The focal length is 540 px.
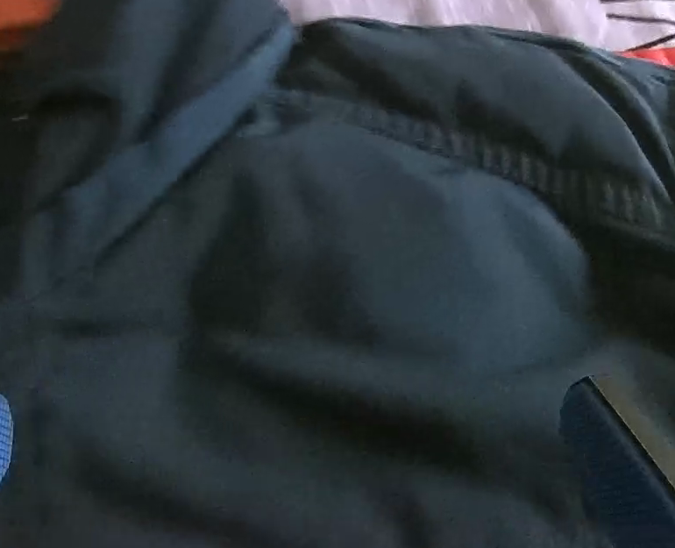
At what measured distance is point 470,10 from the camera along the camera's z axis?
0.218m

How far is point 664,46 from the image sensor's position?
215mm

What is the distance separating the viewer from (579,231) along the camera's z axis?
6.43 inches

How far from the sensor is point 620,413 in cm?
8.8

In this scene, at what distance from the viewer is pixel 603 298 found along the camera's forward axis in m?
0.161

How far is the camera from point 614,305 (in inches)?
6.31

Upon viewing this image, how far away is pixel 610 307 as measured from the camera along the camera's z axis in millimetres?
160

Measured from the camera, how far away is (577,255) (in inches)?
6.41

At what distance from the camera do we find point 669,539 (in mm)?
66
